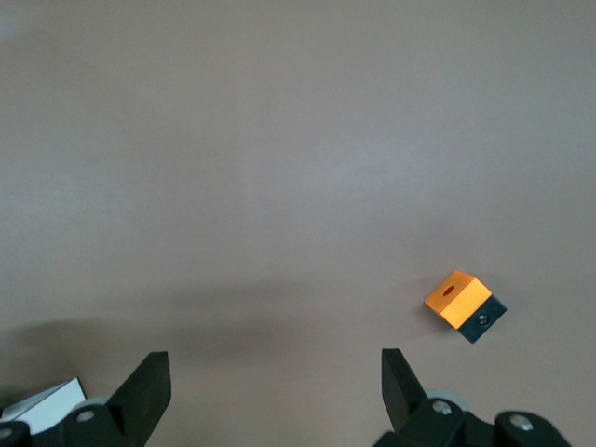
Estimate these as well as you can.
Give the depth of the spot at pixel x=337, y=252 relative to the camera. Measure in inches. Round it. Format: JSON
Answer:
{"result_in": 23}
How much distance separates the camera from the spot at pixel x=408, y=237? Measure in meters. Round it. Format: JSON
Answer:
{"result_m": 0.57}
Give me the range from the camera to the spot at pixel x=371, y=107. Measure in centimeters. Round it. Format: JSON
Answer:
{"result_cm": 57}
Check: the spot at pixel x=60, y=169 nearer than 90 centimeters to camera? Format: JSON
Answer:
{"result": true}
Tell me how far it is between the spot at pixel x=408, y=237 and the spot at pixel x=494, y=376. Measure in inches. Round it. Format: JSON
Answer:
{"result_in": 10}
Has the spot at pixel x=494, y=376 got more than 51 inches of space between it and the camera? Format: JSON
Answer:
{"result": false}
